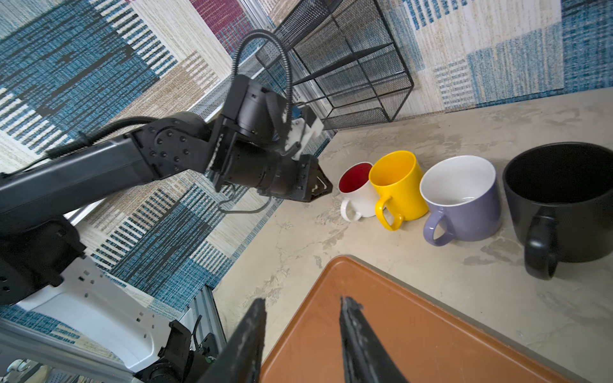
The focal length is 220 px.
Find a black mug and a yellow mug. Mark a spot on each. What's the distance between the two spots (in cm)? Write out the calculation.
Black mug: pixel (558, 178), depth ≈ 25.2 cm
Yellow mug: pixel (409, 205), depth ≈ 36.2 cm
Difference in the image plane ≈ 12.6 cm
Depth difference = 36.2 - 25.2 = 11.0 cm
Total distance = sqrt(difference in the image plane^2 + depth difference^2) = sqrt(12.6^2 + 11.0^2) = 16.7 cm
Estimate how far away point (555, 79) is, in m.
0.386
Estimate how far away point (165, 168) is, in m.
0.240
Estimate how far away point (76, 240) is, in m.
0.304
